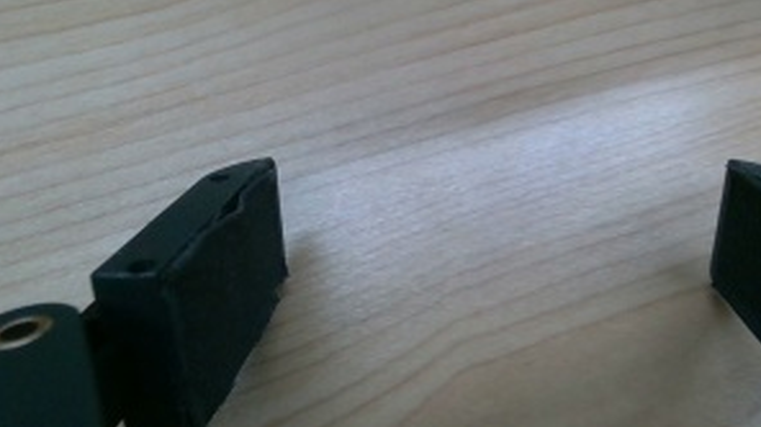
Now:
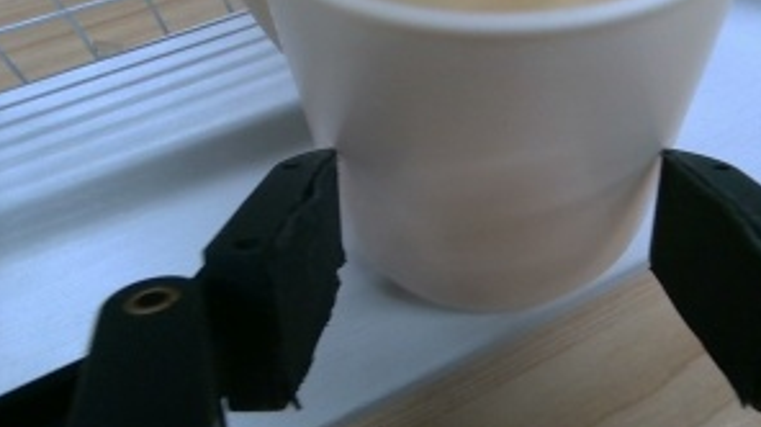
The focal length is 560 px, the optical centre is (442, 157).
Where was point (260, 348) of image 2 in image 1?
on the gripper
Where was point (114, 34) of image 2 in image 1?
out of view
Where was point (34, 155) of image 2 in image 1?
out of view
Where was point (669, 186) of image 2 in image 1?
on the gripper
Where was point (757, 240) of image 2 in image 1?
on the gripper
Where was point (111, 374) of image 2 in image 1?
on the gripper
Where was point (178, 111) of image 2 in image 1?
out of view
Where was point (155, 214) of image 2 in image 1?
out of view
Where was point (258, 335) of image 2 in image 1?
on the gripper
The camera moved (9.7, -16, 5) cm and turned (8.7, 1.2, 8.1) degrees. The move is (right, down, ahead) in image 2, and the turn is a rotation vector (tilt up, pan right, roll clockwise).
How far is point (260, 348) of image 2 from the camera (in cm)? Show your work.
In image 1: it moves with the camera, so can't triangulate
Depth ≈ 7.2 cm
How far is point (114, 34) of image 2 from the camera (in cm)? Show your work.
In image 1: out of view, so can't triangulate
Depth ≈ 22.9 cm
